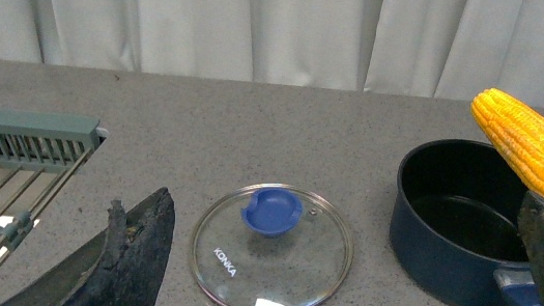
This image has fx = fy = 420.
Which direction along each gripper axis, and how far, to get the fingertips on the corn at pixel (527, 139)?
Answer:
right: 15.2 centimetres, down: 8.6 centimetres, forward: 17.4 centimetres
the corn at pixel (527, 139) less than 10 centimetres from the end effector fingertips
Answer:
no
